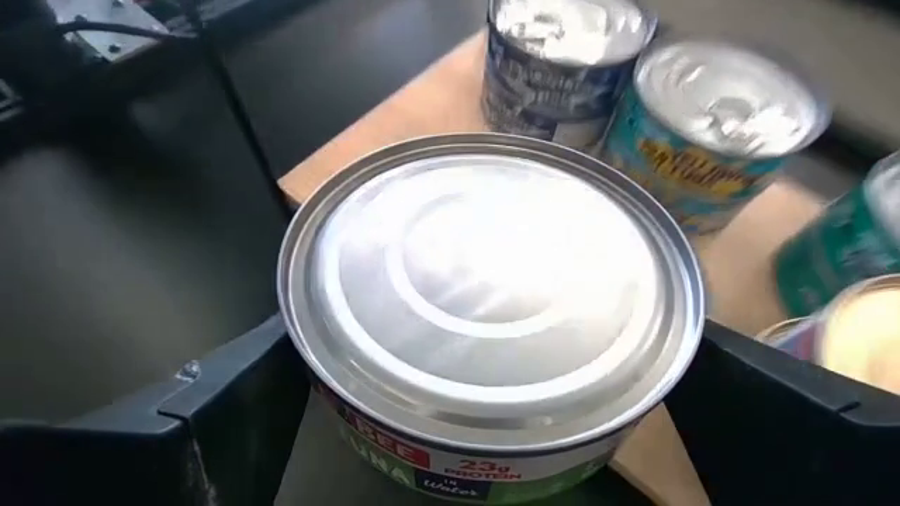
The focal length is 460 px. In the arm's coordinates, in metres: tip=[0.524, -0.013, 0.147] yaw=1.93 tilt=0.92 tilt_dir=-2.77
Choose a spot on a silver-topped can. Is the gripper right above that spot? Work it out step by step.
Silver-topped can: at (490, 305)
Going straight down, the gripper lands at: (491, 330)
Error right in the picture ≈ -0.002 m
Error up in the picture ≈ -0.003 m
Picture right, in the arm's axes = (cos(yaw), sin(yaw)) = (cos(1.93), sin(1.93)) = (-0.352, 0.936)
Picture up, in the arm's axes = (-sin(yaw), cos(yaw)) = (-0.936, -0.352)
Move = error right × picture right + error up × picture up = -0.002 × (-0.352, 0.936) + (-0.003) × (-0.936, -0.352) = (0.004, -0.001) m
Goal = tip + move = (0.524, -0.013) + (0.004, -0.001) = (0.528, -0.014) m
Distance to move = √(0.004² + (-0.001)²) = 0.004 m
Lined up (within 0.02 m)? 0.004 < 0.02, so yes
